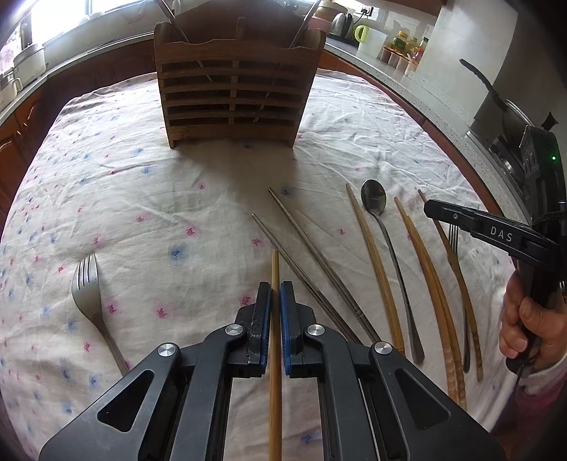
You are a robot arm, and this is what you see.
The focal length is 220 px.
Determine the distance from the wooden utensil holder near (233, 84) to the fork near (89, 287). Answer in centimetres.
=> Straight line: 20.2 centimeters.
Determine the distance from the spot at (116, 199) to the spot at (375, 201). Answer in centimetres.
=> Straight line: 24.8 centimeters.
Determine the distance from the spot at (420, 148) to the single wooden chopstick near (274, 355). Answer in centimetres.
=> Straight line: 41.4 centimeters.
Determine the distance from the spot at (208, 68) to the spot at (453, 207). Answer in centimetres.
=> Straight line: 25.5 centimeters.
